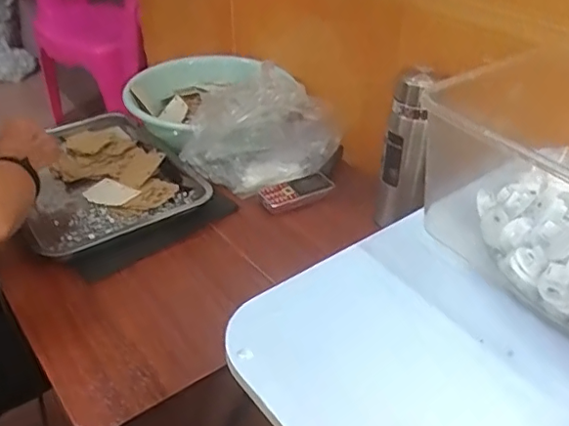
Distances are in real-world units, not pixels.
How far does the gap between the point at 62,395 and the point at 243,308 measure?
253 mm

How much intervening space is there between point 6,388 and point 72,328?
0.34 meters

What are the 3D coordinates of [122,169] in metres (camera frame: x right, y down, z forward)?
(-0.272, -0.073, 0.947)

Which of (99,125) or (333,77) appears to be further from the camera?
(333,77)

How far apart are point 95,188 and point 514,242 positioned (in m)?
0.62

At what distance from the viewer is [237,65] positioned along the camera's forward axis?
1.11 metres

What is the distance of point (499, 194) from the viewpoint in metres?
0.55

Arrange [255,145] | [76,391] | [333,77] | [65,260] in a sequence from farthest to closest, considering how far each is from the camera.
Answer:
[333,77] > [255,145] > [65,260] > [76,391]

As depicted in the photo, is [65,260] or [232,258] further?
[232,258]

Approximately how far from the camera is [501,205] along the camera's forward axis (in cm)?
53.9

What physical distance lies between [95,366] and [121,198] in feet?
1.03

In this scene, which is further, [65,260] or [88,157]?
[88,157]

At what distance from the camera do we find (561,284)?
42.5cm

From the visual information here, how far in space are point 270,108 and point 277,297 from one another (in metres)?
0.47

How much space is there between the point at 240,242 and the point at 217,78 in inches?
16.62

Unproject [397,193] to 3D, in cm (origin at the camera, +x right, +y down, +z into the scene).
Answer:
(16.4, -2.8, 82.0)

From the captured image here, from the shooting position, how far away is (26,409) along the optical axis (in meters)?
0.89

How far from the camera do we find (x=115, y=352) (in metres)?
0.62

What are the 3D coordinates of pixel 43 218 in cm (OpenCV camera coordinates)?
(-35.2, 0.8, 82.3)

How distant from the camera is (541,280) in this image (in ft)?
1.46

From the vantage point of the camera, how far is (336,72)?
145.9cm

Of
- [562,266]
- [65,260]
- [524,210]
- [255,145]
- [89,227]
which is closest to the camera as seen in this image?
[562,266]

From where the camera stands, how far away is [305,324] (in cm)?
46.3
